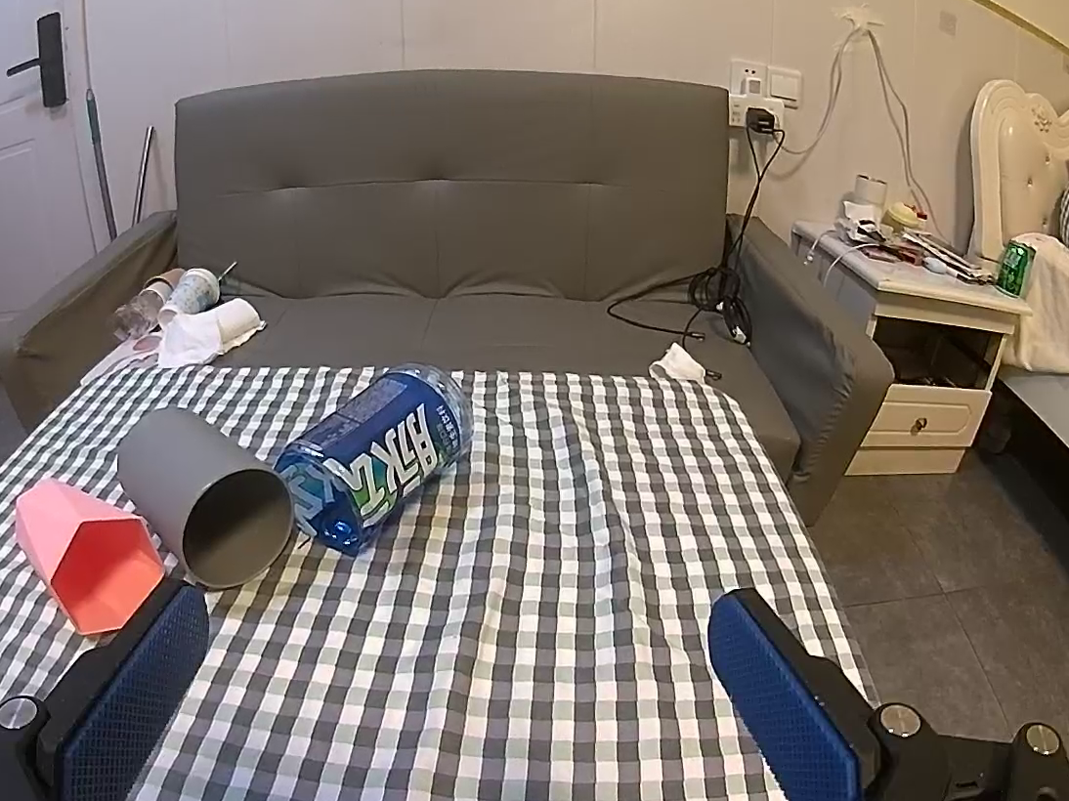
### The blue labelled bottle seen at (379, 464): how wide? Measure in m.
0.063 meters.

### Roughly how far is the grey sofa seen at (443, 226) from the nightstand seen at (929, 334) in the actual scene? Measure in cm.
119.5 centimeters.

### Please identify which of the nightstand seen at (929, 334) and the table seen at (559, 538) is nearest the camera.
The table.

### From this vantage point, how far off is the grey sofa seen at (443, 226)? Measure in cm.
115.0 centimeters.

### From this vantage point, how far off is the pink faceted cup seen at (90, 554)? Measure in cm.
25.2 centimeters.

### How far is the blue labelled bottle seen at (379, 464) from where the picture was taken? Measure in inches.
12.2 inches.

